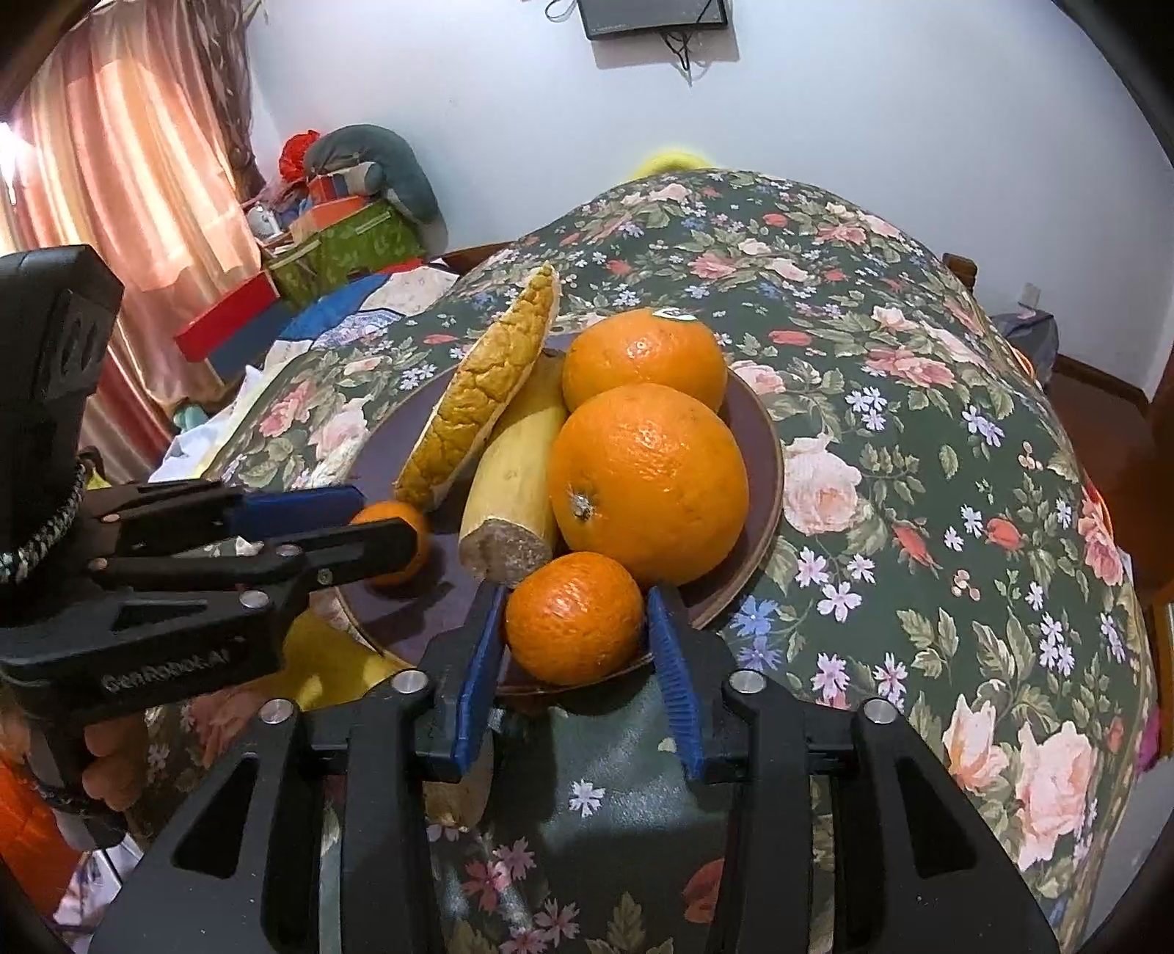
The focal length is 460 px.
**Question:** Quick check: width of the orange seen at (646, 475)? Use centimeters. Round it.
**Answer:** 6 cm

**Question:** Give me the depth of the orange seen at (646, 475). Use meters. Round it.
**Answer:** 0.11 m

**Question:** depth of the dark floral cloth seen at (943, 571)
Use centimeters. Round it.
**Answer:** 13 cm

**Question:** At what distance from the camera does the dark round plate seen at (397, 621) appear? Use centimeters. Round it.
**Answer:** 15 cm

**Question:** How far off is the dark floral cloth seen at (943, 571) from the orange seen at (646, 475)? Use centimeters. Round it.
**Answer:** 13 cm

